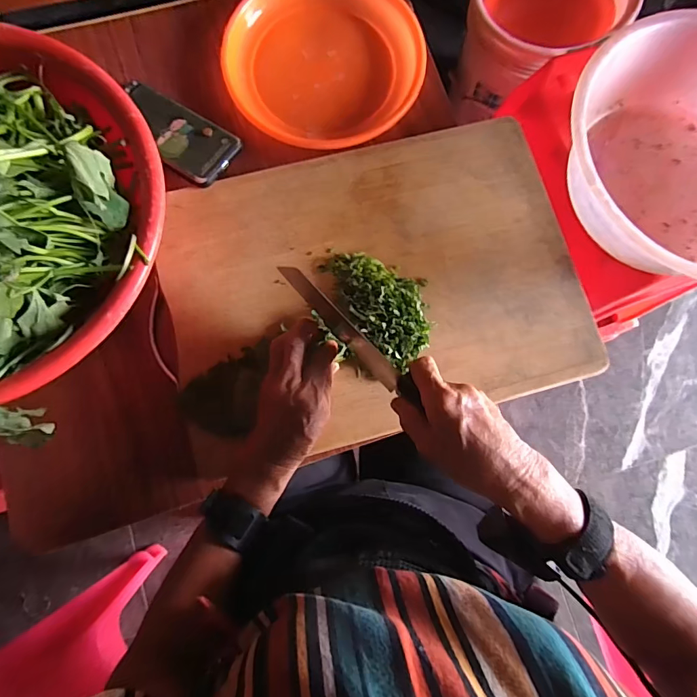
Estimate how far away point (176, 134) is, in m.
0.47
